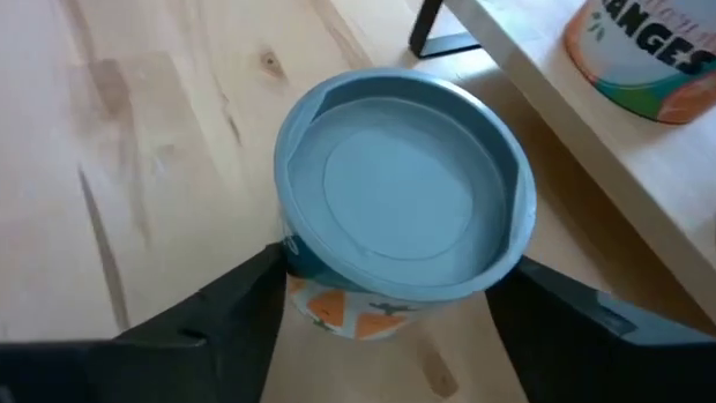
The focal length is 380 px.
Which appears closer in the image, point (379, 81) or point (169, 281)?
point (379, 81)

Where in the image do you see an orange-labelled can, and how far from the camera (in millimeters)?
(402, 215), 88 millimeters

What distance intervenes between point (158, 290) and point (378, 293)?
8.1 centimetres

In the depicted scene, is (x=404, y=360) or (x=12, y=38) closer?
(x=404, y=360)

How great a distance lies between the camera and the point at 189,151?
145mm

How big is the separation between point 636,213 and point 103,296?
171 mm

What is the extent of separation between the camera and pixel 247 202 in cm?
13.9

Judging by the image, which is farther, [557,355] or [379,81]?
[379,81]

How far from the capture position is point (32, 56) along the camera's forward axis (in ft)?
0.500

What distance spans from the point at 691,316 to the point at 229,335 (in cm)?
17.4

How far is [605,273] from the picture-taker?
0.152m

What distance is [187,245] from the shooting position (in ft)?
0.418

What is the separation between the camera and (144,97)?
0.153m

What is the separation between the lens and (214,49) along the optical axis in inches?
6.82

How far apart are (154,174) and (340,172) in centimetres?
8.5

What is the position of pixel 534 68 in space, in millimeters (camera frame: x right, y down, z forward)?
(65, -49, 140)

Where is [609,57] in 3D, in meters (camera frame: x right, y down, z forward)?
(0.087, -0.050, 0.130)

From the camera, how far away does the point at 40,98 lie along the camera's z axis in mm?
144
